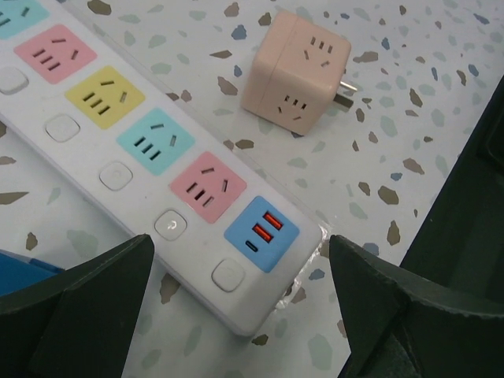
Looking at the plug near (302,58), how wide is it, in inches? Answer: around 2.3 in
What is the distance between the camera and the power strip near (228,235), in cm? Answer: around 17.3 cm
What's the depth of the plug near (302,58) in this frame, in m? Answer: around 0.194 m
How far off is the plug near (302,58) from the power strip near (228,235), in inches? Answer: around 4.7 in
